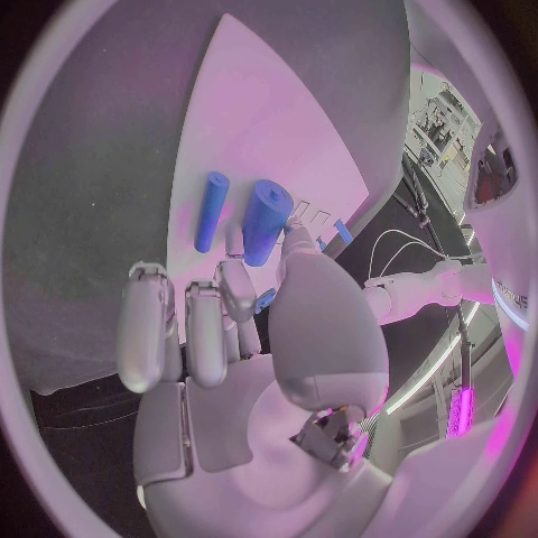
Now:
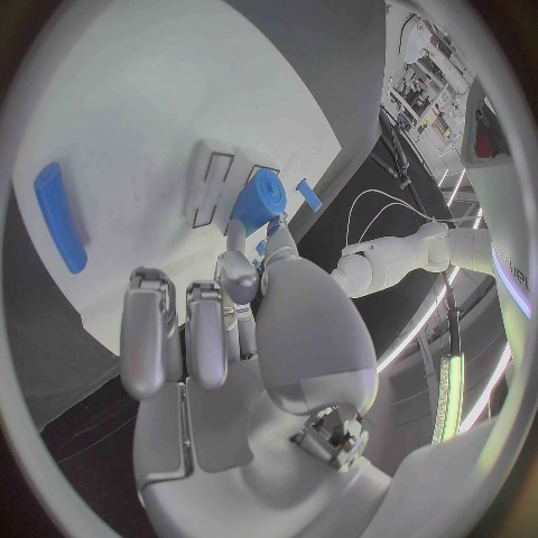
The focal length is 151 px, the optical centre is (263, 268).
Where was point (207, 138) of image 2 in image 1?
[295, 185]
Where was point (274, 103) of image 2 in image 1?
[332, 167]
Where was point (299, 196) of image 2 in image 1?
[334, 230]
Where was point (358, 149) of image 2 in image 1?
[382, 192]
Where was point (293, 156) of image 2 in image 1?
[335, 200]
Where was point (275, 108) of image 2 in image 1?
[332, 169]
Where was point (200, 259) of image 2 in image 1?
[258, 267]
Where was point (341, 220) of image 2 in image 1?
[364, 255]
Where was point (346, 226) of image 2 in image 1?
[370, 262]
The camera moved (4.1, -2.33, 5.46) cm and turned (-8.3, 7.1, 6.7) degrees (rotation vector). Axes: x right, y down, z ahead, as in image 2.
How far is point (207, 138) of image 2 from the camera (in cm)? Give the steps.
Match in image 1: (295, 185)
Lens distortion: too large to triangulate
Estimated depth ≈ 7.9 cm
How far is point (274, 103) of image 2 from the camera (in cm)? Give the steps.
Match in image 1: (332, 167)
Lens distortion: too large to triangulate
Estimated depth ≈ 8.9 cm
